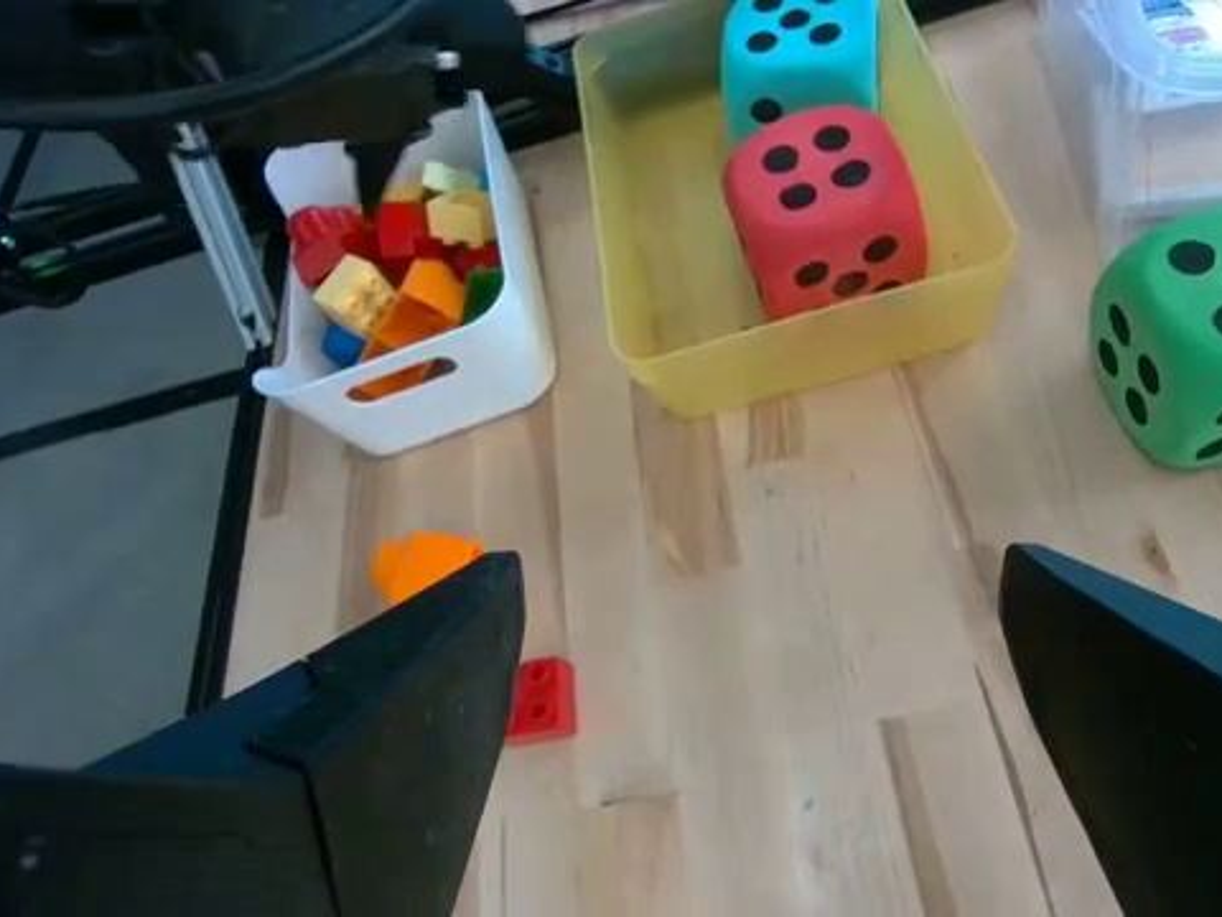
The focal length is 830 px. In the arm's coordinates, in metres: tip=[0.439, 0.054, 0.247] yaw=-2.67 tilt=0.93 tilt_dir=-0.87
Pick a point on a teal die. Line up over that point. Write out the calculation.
Teal die: at (800, 42)
Where the gripper would land: (924, 825)
Error right in the picture ≈ -0.007 m
Error up in the picture ≈ 0.357 m
Picture right, in the arm's axes = (cos(yaw), sin(yaw)) = (cos(-2.67), sin(-2.67)) = (-0.891, -0.454)
Picture up, in the arm's axes = (-sin(yaw), cos(yaw)) = (0.454, -0.891)
Move = error right × picture right + error up × picture up = -0.007 × (-0.891, -0.454) + 0.357 × (0.454, -0.891) = (0.168, -0.315) m
Goal = tip + move = (0.439, 0.054) + (0.168, -0.315) = (0.607, -0.261) m
Distance to move = √(0.168² + (-0.315)²) = 0.357 m
Already lined up (within 0.02 m)? 0.357 ≥ 0.02, so no
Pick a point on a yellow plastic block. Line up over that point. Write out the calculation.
Yellow plastic block: at (355, 294)
Where the gripper would land: (924, 825)
Error right in the picture ≈ -0.258 m
Error up in the picture ≈ 0.262 m
Picture right, in the arm's axes = (cos(yaw), sin(yaw)) = (cos(-2.67), sin(-2.67)) = (-0.891, -0.454)
Picture up, in the arm's axes = (-sin(yaw), cos(yaw)) = (0.454, -0.891)
Move = error right × picture right + error up × picture up = -0.258 × (-0.891, -0.454) + 0.262 × (0.454, -0.891) = (0.349, -0.116) m
Goal = tip + move = (0.439, 0.054) + (0.349, -0.116) = (0.788, -0.062) m
Distance to move = √(0.349² + (-0.116)²) = 0.368 m
Already lined up (within 0.02 m)? 0.368 ≥ 0.02, so no
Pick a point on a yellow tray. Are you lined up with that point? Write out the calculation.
Yellow tray: at (716, 357)
Where the gripper would land: (924, 825)
Error right in the picture ≈ -0.062 m
Error up in the picture ≈ 0.191 m
Picture right, in the arm's axes = (cos(yaw), sin(yaw)) = (cos(-2.67), sin(-2.67)) = (-0.891, -0.454)
Picture up, in the arm's axes = (-sin(yaw), cos(yaw)) = (0.454, -0.891)
Move = error right × picture right + error up × picture up = -0.062 × (-0.891, -0.454) + 0.191 × (0.454, -0.891) = (0.142, -0.142) m
Goal = tip + move = (0.439, 0.054) + (0.142, -0.142) = (0.581, -0.088) m
Distance to move = √(0.142² + (-0.142)²) = 0.201 m
Lined up (within 0.02 m)? 0.201 ≥ 0.02, so no
